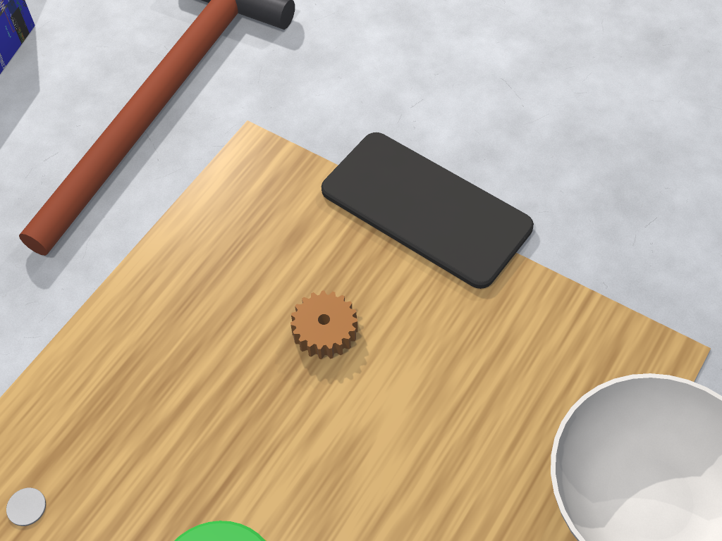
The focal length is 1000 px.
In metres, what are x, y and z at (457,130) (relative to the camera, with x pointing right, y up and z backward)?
(0.079, 0.114, -0.814)

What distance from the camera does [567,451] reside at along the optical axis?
2.095 feet

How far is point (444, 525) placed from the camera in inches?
25.15

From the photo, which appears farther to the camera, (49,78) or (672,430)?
(49,78)

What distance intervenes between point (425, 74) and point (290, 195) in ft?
0.553

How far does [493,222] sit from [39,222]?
340 mm

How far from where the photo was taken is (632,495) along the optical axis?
25.30 inches

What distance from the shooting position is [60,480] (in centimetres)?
66.0

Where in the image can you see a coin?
(26,506)

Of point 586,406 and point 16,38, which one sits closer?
point 586,406

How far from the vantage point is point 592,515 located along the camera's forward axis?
0.633 m

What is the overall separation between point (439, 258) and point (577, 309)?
0.107 meters

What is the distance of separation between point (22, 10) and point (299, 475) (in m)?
0.484

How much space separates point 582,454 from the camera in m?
0.648

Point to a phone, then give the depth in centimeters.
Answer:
(428,209), 76.1 centimeters

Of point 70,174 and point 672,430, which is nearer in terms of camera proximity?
point 672,430

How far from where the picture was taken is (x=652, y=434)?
660 mm

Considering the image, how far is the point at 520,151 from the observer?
80.1 cm

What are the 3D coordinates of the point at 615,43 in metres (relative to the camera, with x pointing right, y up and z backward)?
(0.220, 0.197, -0.862)
